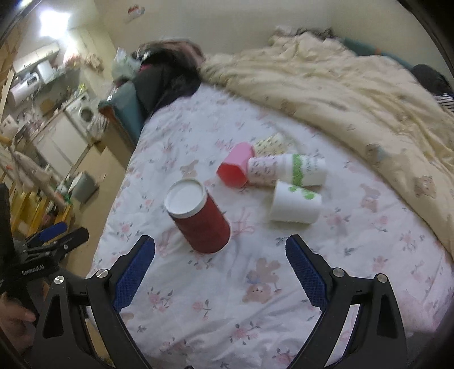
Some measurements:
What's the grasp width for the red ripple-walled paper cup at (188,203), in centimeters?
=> Around 6.3 cm across.
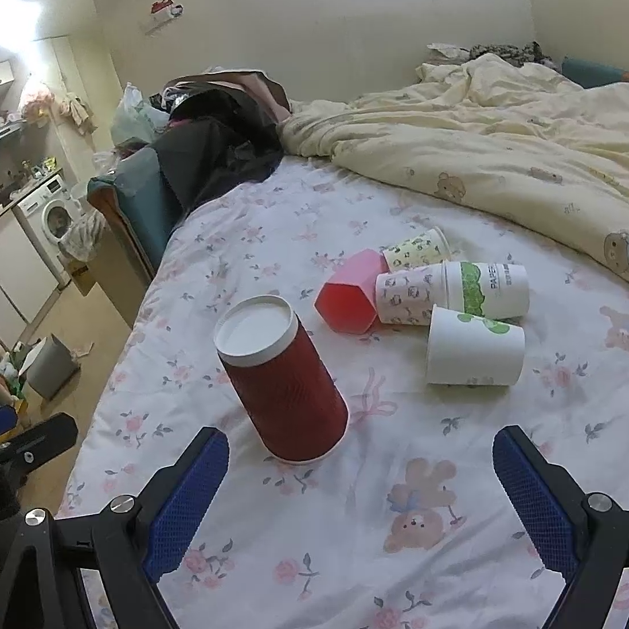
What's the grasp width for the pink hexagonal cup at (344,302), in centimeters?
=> Around 5.3 cm across.
